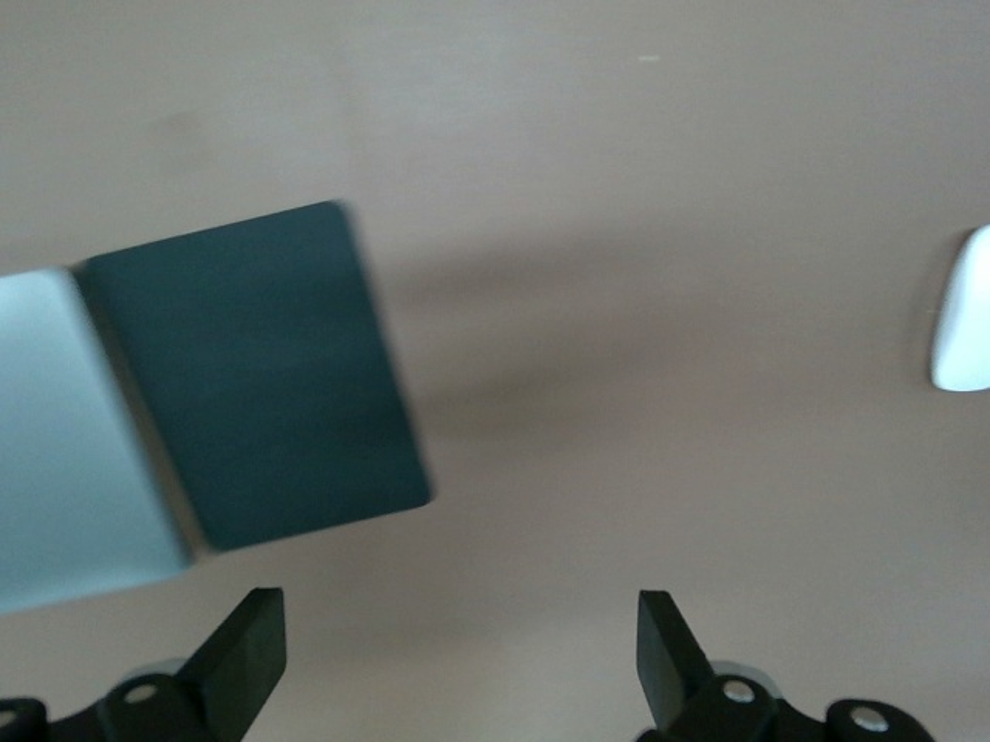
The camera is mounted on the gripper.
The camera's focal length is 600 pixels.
Need the left-right offset of the mouse wrt the fingertips. Use centimeters. Number only. Use signs: + is left.
=> -31
How should the TCP move vertically in its camera image, up or down, to point straight at the mouse?
=> up
How far should I advance the hand so its fingertips are level with the mouse (centimeters)? Number only.
=> 23
